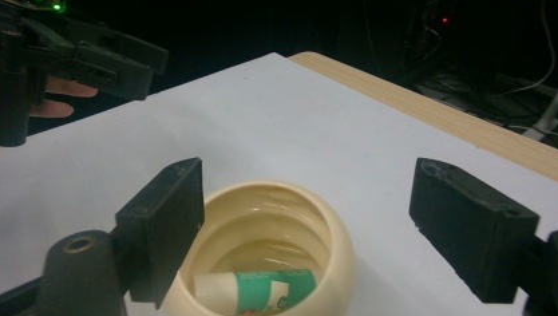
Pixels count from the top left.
distance pixel <525, 220> and pixel <546, 95>
Answer in cm.
=> roughly 191.2 centimetres
does pixel <525, 220> sit further than 9 centimetres away from the lens
=> no
Who is nearer to the camera, pixel <287, 74> or pixel <450, 243>?
=> pixel <450, 243>
